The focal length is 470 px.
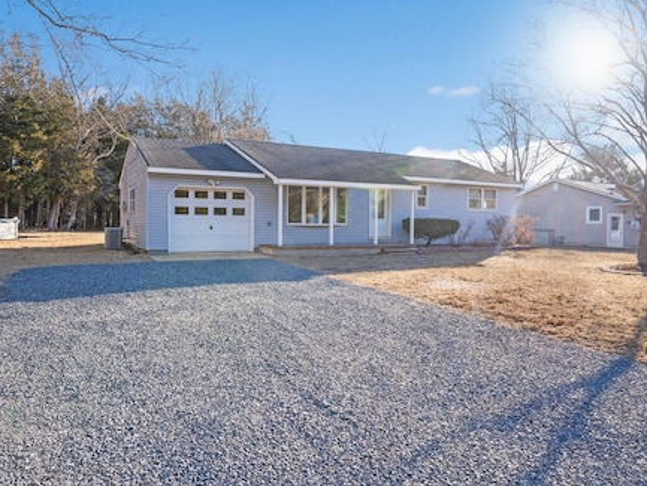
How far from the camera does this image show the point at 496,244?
19925mm

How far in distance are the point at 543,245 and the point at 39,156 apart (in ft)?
101

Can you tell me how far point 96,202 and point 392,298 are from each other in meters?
35.5

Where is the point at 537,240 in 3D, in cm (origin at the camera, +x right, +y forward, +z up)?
(1122, 2493, 18)

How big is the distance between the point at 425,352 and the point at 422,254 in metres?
11.1

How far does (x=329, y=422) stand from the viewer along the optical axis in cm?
309

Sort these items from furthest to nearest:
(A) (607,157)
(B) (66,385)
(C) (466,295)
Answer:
(A) (607,157) > (C) (466,295) > (B) (66,385)

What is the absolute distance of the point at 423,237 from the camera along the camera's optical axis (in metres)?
18.2

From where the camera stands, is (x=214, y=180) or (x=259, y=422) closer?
(x=259, y=422)

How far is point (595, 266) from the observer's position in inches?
531

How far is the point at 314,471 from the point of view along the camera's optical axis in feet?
8.18

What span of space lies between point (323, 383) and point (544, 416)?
159 cm

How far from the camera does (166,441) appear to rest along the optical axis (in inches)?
109

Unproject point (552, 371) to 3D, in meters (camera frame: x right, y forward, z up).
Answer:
(1.99, 4.18, -1.12)

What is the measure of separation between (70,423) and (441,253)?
1442cm

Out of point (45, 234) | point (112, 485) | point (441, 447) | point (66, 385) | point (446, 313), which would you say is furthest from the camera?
point (45, 234)

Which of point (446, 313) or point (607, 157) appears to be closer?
point (446, 313)

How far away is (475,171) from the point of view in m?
21.7

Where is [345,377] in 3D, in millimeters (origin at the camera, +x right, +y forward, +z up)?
(184, 3945, -1108)

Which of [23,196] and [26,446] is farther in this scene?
[23,196]

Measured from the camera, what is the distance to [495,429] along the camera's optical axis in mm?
3021

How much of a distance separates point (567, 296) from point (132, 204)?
1445 cm

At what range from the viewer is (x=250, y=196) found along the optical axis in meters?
15.1
